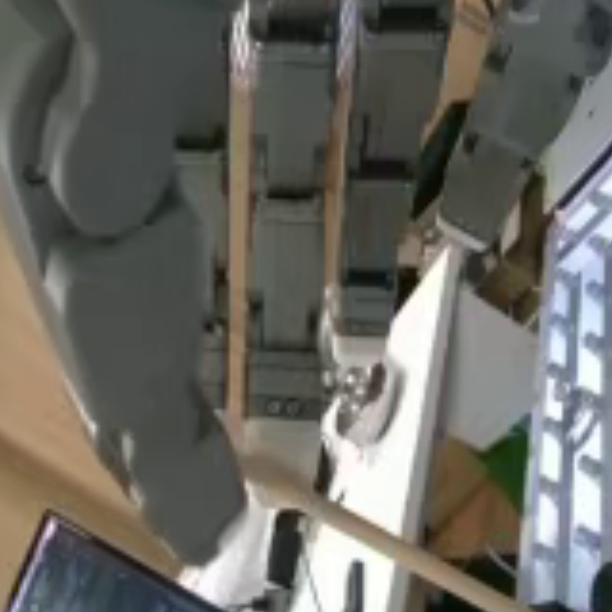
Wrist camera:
Measured from the camera, the point at [441, 499] is 2.0m away.
From where the picture was taken, the point at [460, 464] is about 2.0m away.
Comparing the point at [545, 502] and the point at [610, 552], the more distant object is the point at [545, 502].
Looking through the camera, the point at [418, 223] is about 2.7m away.
In this image, the depth of the point at [445, 131] is roughly 2.2m.
